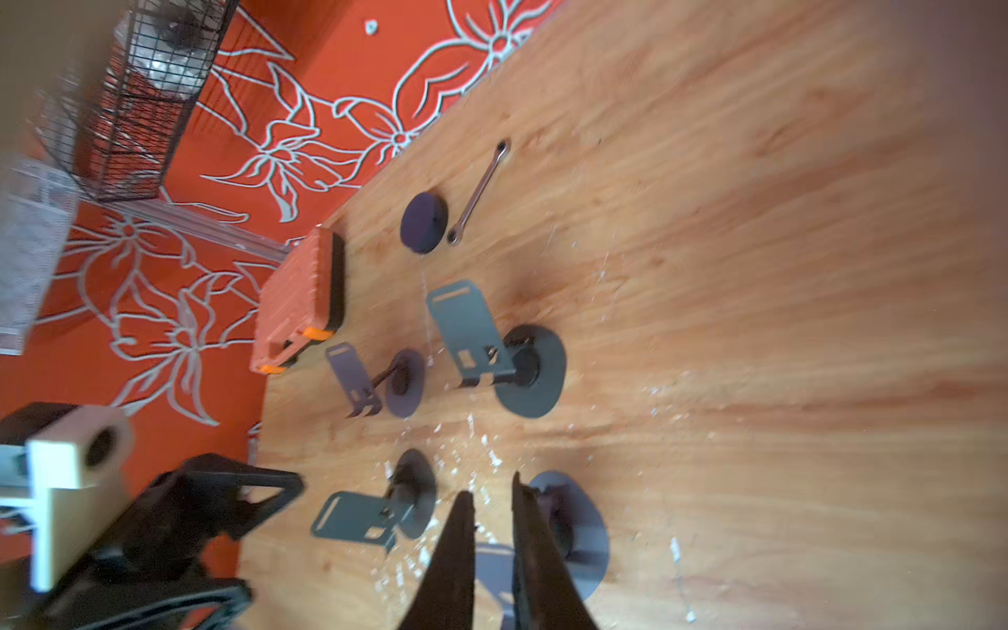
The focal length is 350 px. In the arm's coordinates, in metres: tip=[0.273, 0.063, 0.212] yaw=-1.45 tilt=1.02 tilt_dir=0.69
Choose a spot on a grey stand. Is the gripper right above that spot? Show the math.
Grey stand: at (463, 318)
Where the gripper would land: (691, 470)
Error right in the image ≈ -0.125 m
Error up in the image ≈ 0.102 m
Image right, in the arm's axes = (cos(yaw), sin(yaw)) = (cos(-1.45), sin(-1.45)) = (0.121, -0.993)
Image up, in the arm's axes = (-sin(yaw), cos(yaw)) = (0.993, 0.121)
Move = error right × image right + error up × image up = -0.125 × (0.121, -0.993) + 0.102 × (0.993, 0.121) = (0.086, 0.136) m
New position = tip + move = (0.273, 0.063) + (0.086, 0.136) = (0.359, 0.199) m
Distance to move = √(0.086² + 0.136²) = 0.161 m
Lined up (within 0.02 m)? 0.161 ≥ 0.02, so no
